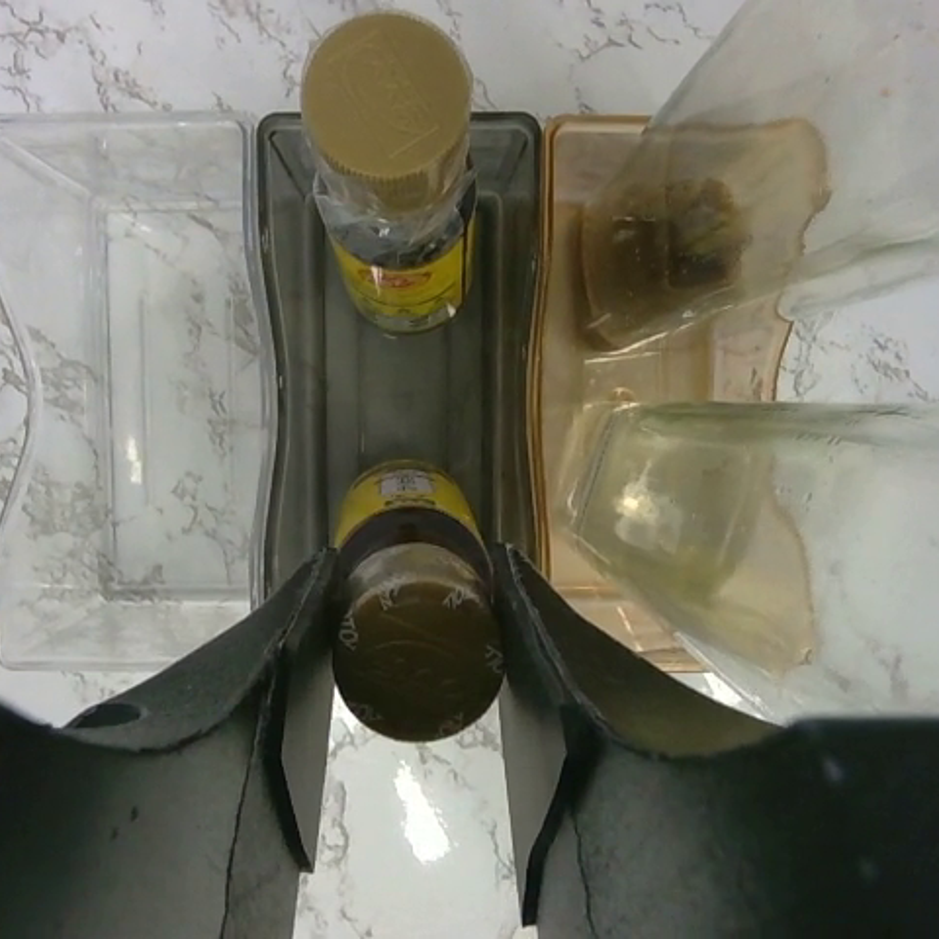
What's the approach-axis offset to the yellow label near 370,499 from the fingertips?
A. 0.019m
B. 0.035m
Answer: A
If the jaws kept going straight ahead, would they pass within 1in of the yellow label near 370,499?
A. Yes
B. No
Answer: A
